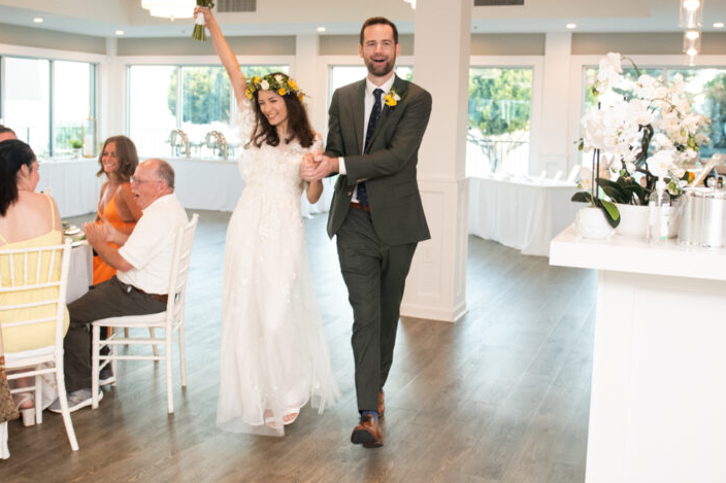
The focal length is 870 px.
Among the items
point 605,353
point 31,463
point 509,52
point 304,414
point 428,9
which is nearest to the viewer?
point 605,353

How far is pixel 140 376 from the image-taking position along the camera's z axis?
16.4 ft

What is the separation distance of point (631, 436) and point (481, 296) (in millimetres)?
4605

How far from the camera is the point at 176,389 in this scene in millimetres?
4753

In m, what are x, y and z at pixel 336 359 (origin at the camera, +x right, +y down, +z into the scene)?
(-0.17, 0.75, 5.47)

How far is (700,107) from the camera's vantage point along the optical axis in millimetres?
13160

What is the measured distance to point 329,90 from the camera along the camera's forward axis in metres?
14.4

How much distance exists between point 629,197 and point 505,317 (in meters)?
3.72

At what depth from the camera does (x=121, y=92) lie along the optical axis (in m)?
15.5

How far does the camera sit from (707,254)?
283 centimetres

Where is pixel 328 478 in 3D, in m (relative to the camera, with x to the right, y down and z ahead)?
(-0.15, 1.00, 3.66)

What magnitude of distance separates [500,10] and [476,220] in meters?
2.80

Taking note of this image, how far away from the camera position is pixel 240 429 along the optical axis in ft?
13.6

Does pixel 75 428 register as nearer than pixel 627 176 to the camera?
No

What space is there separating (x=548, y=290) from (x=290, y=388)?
438 centimetres

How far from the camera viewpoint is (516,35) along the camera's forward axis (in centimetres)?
1341

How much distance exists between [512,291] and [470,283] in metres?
0.50

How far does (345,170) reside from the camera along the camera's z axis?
3903 millimetres

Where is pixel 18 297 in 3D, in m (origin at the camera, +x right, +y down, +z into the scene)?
(-1.50, 0.24, 3.70)

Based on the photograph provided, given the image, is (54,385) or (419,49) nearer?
(54,385)

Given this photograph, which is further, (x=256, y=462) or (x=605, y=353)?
(x=256, y=462)

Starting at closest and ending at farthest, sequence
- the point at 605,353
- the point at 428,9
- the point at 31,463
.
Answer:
the point at 605,353, the point at 31,463, the point at 428,9

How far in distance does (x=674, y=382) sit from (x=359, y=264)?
1534 millimetres
